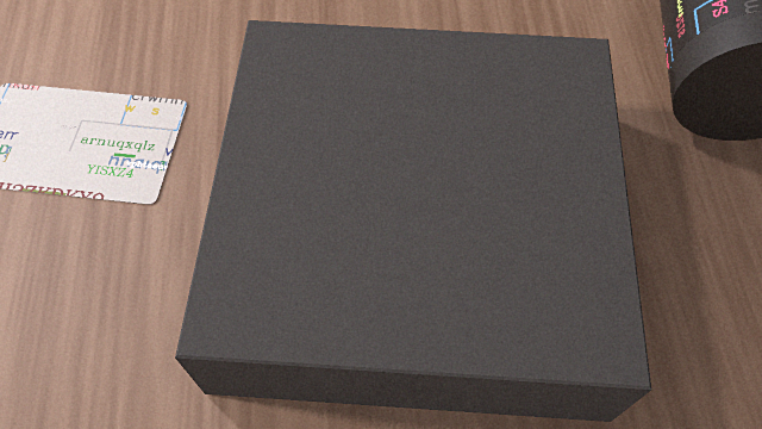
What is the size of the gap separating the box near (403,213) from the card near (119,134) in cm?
3

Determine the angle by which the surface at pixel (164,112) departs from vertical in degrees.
90

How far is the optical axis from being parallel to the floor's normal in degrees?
29

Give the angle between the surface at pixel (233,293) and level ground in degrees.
0

